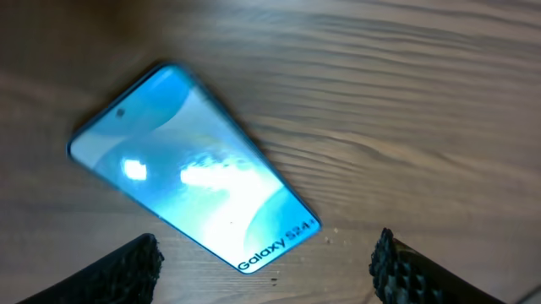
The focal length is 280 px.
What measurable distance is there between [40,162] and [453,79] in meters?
0.250

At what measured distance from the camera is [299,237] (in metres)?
0.207

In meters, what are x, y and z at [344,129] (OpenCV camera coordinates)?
(0.047, -0.015, 0.177)

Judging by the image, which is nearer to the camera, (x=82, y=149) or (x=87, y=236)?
(x=82, y=149)

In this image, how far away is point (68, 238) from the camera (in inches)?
6.78

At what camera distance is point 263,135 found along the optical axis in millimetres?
167

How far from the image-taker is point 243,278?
228mm

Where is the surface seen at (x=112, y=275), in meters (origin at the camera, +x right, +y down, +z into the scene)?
(-0.041, 0.032, 0.069)

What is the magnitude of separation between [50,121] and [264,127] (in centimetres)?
11.0

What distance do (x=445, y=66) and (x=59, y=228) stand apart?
0.853 feet

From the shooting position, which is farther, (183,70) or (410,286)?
(183,70)

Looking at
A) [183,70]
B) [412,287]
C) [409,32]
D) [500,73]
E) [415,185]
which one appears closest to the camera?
[412,287]

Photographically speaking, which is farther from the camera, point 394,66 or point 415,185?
point 415,185

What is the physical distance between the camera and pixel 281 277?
0.786 feet

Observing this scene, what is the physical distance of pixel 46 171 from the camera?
148 mm

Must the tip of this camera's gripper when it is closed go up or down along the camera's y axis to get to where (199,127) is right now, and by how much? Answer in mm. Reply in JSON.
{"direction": "up", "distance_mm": 47}

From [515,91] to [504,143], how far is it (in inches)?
1.79

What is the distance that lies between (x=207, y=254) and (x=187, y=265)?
18mm

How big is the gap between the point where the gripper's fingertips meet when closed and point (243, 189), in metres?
0.080

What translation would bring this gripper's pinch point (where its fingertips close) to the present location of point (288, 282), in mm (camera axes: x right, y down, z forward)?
(16, 83, 150)

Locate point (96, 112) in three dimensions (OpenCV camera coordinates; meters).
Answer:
(-0.089, -0.020, 0.139)

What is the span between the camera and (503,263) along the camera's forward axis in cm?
32.5

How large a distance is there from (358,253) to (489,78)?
17.0cm

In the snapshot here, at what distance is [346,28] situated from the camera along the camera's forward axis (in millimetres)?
146

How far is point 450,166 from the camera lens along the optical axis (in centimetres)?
21.8

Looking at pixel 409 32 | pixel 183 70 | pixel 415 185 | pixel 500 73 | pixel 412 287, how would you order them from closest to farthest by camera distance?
pixel 412 287 → pixel 183 70 → pixel 409 32 → pixel 500 73 → pixel 415 185

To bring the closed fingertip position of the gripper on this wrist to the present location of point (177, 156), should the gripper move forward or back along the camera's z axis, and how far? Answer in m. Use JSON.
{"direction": "forward", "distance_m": 0.056}
